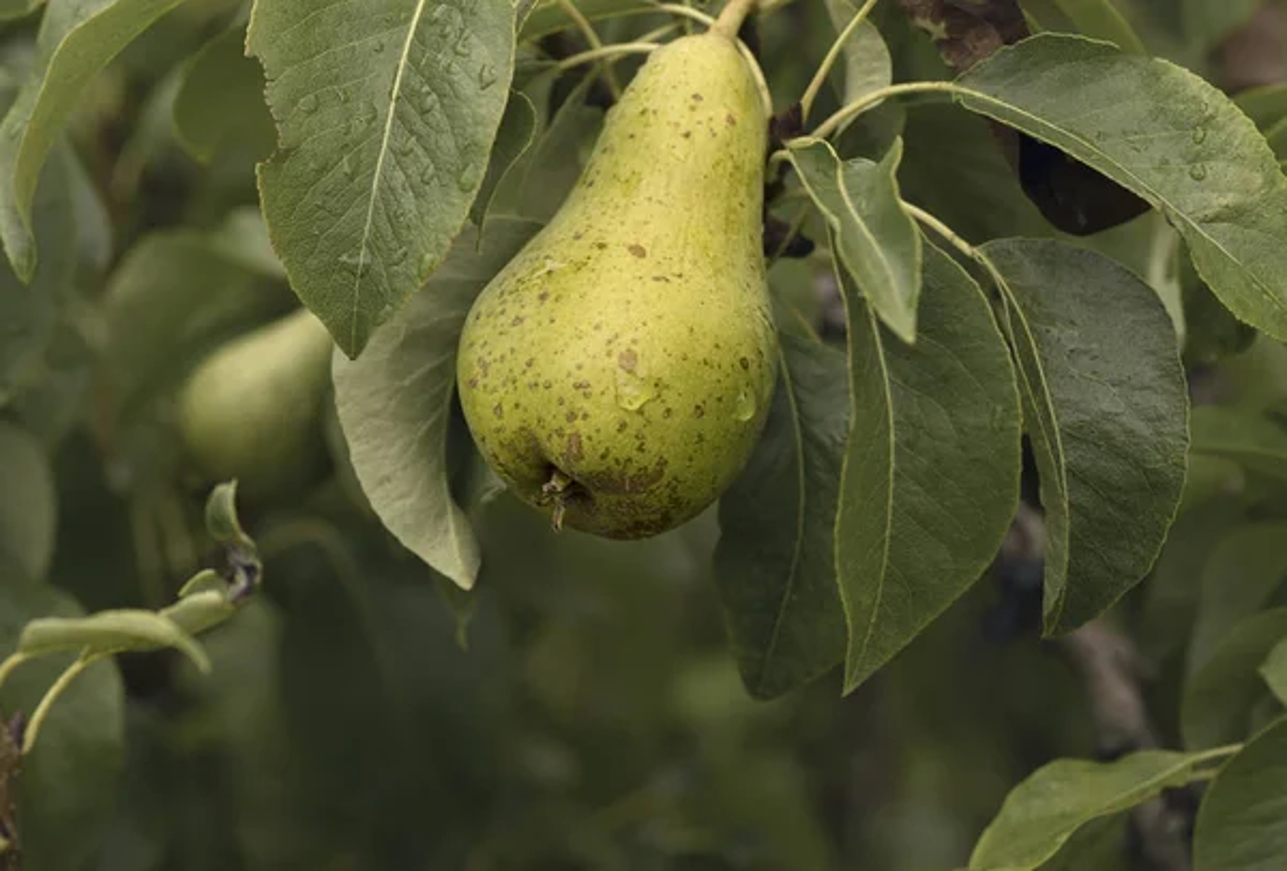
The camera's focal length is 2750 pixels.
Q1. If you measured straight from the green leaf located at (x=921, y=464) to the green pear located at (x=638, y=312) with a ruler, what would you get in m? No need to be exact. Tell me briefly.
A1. ~0.06 meters

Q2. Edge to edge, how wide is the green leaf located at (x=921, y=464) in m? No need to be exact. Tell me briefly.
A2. 0.03 meters, roughly.

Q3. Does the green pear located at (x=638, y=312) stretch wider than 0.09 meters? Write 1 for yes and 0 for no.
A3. 0

